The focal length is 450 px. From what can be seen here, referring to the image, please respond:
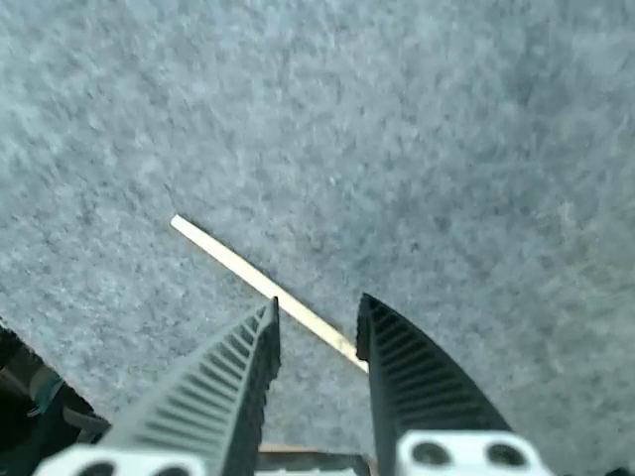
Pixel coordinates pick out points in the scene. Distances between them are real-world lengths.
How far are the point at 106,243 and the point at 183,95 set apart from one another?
59 mm

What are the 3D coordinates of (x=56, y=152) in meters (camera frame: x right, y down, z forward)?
(-0.083, -0.028, 0.145)

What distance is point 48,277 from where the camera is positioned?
163mm

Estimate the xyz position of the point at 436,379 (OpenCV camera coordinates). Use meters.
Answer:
(0.026, 0.030, 0.095)

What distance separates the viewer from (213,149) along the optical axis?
146mm

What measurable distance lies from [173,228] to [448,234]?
0.098 meters

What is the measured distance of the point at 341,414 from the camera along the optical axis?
0.195 m

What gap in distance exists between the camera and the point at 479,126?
0.145 m

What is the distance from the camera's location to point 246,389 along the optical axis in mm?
94

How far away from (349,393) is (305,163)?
10.1 cm

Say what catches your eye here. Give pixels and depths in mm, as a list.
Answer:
- chopstick (260, 284): 166 mm

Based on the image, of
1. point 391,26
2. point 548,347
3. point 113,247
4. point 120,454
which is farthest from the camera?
point 548,347

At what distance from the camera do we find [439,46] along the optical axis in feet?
0.443

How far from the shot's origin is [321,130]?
0.144 metres

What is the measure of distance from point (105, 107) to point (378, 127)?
0.086m

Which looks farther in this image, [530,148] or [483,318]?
[483,318]

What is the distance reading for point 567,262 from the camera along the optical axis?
166 mm

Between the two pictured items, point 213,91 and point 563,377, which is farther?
point 563,377
